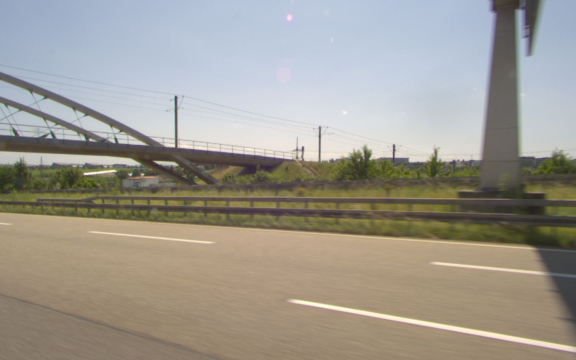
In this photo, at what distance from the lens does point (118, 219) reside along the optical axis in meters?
19.2

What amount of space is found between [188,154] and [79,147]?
532 inches

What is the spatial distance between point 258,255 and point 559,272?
592 centimetres

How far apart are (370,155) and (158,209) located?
913 inches

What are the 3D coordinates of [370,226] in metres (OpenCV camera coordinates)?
(2.82, 1.54, 13.12)

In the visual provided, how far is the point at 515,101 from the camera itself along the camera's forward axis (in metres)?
13.3

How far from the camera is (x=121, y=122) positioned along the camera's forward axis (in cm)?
4252

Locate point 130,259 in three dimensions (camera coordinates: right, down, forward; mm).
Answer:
(-3486, 1690, 8234)

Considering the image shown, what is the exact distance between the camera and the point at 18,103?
141 ft

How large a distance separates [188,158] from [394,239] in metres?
42.1

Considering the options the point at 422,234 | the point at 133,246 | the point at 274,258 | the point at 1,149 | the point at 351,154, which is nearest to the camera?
the point at 274,258

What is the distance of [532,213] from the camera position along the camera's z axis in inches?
503

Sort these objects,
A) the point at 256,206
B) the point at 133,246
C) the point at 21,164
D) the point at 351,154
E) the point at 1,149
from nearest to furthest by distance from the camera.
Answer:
1. the point at 133,246
2. the point at 256,206
3. the point at 351,154
4. the point at 1,149
5. the point at 21,164

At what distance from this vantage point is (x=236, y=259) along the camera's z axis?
27.1ft

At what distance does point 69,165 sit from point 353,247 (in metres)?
60.8

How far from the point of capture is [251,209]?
16.0 meters

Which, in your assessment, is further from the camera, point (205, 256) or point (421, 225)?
point (421, 225)

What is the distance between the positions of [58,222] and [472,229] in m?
17.2

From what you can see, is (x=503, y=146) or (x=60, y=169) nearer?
(x=503, y=146)

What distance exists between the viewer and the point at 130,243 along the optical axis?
10.5 meters

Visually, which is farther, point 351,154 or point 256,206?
point 351,154

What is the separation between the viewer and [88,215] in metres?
21.3

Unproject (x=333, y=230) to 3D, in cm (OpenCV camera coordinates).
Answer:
(164, 174, 1374)
